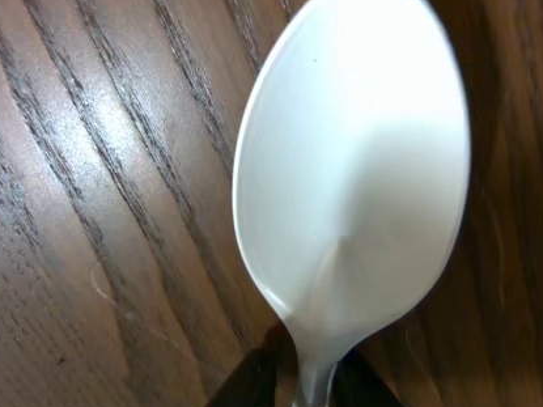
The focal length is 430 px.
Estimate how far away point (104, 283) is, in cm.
9.4
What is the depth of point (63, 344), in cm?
10.3
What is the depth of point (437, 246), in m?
0.079
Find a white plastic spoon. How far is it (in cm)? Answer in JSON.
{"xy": [352, 162], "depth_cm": 7.5}
